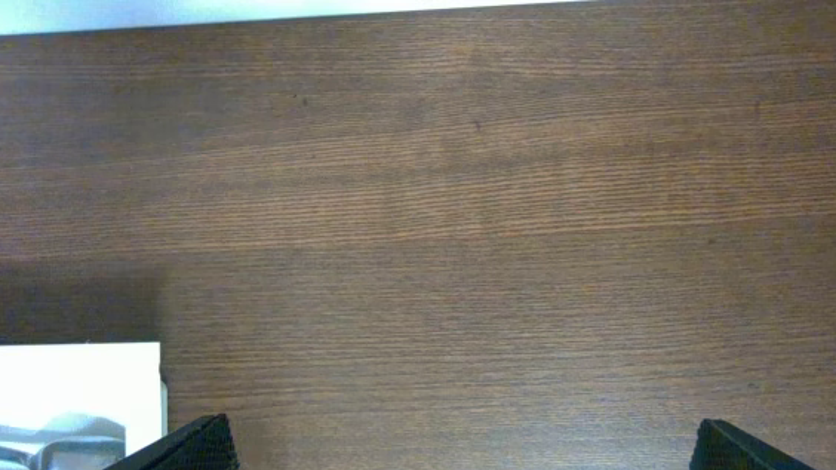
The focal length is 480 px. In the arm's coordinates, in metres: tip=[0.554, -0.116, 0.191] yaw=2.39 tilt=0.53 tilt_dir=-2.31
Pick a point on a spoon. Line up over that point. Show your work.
Spoon: pixel (71, 457)
Where the gripper would land: (460, 354)
Error right in the picture ≈ -0.229 m
Error up in the picture ≈ -0.062 m
Picture right, in the arm's axes = (cos(yaw), sin(yaw)) = (cos(2.39), sin(2.39)) = (-0.731, 0.683)
Picture up, in the arm's axes = (-sin(yaw), cos(yaw)) = (-0.683, -0.731)
Move = error right * picture right + error up * picture up = -0.229 * (-0.731, 0.683) + (-0.062) * (-0.683, -0.731) = (0.210, -0.111) m
Target = tip + move = (0.554, -0.116) + (0.210, -0.111) = (0.764, -0.227) m
Length of the move = sqrt(0.210^2 + (-0.111)^2) = 0.238 m
Lined up before moving (within 0.02 m)? 0.238 >= 0.02, so no
